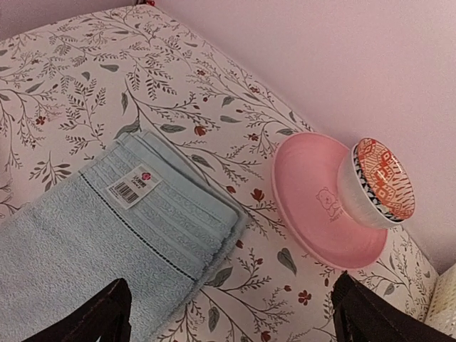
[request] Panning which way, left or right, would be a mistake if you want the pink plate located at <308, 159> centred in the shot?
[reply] left
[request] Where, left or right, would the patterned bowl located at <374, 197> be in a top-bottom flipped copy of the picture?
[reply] right
